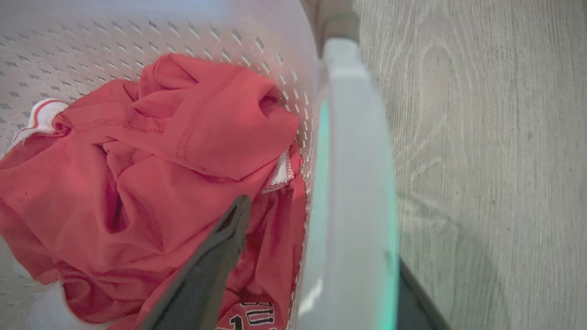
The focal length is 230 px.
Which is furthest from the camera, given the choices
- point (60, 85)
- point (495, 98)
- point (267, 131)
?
point (495, 98)

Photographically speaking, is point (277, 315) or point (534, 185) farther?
point (534, 185)

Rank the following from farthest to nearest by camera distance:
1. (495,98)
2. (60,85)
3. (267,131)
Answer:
(495,98) > (60,85) > (267,131)

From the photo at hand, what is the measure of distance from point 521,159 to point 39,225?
40.8 centimetres

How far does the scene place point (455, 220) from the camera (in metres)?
0.200

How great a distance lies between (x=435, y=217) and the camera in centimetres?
20.3

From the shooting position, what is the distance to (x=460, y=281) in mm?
191

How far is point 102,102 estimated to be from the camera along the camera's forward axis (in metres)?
0.164

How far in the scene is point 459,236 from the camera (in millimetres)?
197

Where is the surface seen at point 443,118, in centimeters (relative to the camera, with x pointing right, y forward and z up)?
(14.9, 21.7, 4.5)

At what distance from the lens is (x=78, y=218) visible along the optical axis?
15.5cm

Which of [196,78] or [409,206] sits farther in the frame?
[409,206]

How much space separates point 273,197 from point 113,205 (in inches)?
4.44

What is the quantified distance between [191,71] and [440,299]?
267 mm

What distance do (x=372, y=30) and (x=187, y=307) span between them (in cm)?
28.4

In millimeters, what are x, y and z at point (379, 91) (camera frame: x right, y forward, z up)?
(91, 230, 75)

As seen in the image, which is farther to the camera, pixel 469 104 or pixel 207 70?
pixel 469 104

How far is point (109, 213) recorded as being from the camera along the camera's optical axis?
0.155 m

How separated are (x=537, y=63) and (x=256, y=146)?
297 millimetres

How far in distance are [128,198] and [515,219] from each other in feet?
1.029

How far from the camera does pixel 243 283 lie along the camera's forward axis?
0.168 metres

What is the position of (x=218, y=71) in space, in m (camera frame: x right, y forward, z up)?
(-0.046, 0.142, 0.059)

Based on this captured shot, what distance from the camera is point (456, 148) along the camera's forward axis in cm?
21.1
